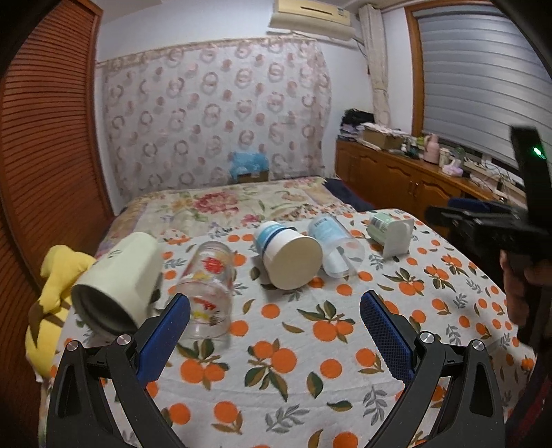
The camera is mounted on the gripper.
Operator: what's the real distance the spot at pixel (199,109) to the spot at pixel (166,186)
(Unit: meters) Digits only.
Robot: 0.82
Operator: Distance between the spot at pixel (223,365) and the spot at pixel (146,298) please
(Unit: meters) Digits only.
Robot: 0.11
Operator: Find the difference in distance from the camera, the spot at pixel (166,186) versus the spot at pixel (146,298). (Unit: meters) Digits only.
Robot: 1.71
Operator: Please tell me whether the spot at pixel (199,109) or the spot at pixel (287,330) is farther from the camera.
Robot: spot at pixel (199,109)
